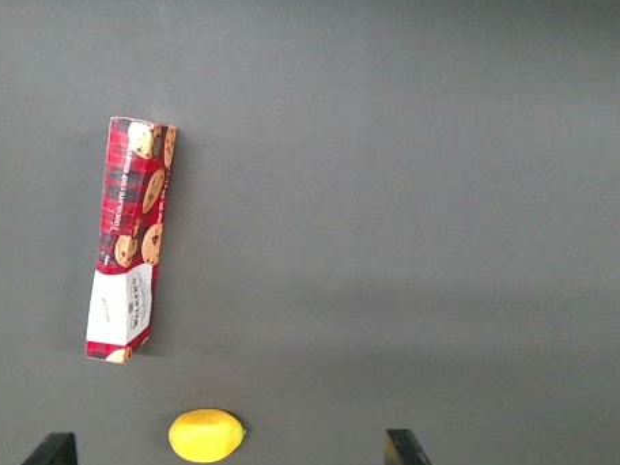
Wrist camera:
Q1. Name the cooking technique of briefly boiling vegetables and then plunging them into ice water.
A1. Blanching

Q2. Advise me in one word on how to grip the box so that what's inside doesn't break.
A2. Gently

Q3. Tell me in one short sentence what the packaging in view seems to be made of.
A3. It seems to be made of thin printed cardboard.

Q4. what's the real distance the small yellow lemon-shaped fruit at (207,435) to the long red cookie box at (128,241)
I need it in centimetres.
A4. 23.2 cm

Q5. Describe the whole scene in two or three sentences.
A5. A long red plaid box with pictures of cookies lies on a plain grey surface, with a yellow lemon-shaped object below it. Two dark gripper tips show at the bottom edge, and the rest of the surface is empty.

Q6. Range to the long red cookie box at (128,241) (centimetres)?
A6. 48.1 cm

